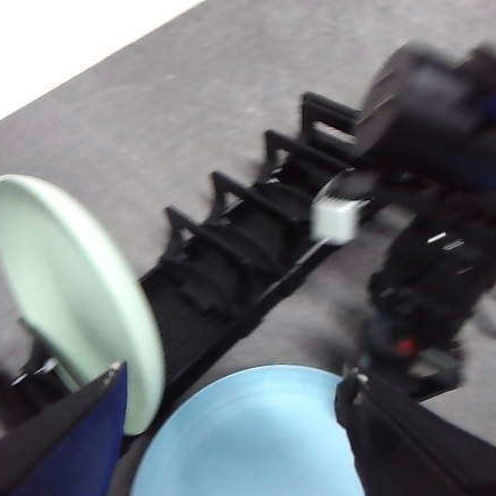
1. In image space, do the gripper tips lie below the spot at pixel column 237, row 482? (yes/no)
No
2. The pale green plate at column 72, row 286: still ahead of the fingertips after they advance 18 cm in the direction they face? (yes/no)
Yes
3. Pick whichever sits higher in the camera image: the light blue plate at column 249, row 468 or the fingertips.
The fingertips
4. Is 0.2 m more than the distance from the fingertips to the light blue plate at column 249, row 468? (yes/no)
No
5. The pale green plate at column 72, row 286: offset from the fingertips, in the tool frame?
12.7 cm to the left; 7.8 cm down; 26.1 cm forward
